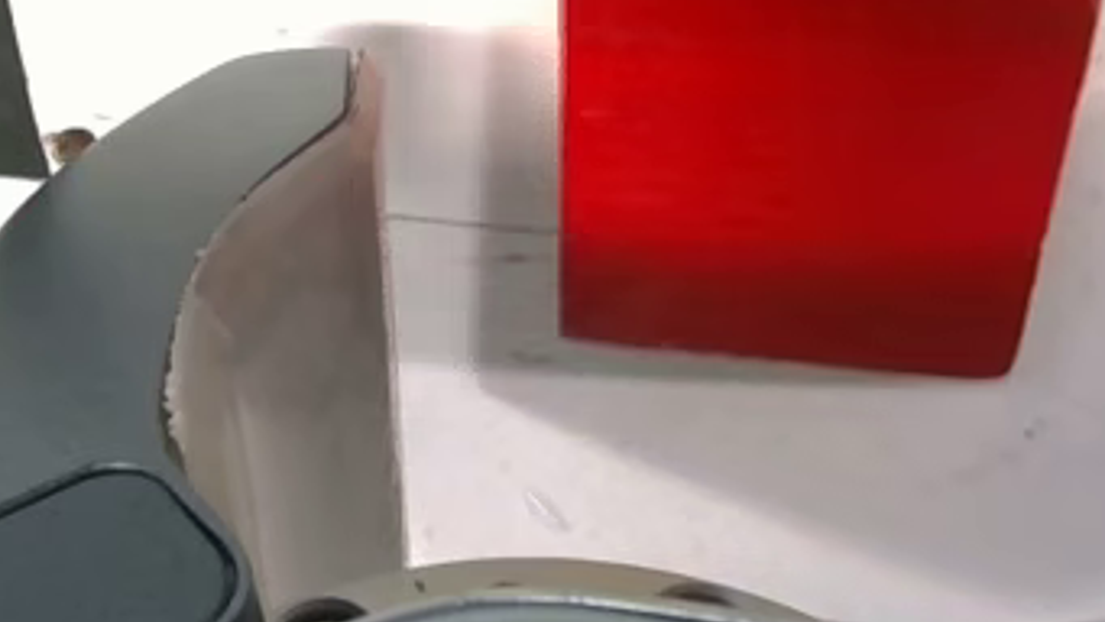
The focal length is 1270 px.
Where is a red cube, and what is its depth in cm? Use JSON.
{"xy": [824, 43], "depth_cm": 9.9}
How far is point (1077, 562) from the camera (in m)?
0.169
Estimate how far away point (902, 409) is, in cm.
16.3
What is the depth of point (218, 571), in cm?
6.8
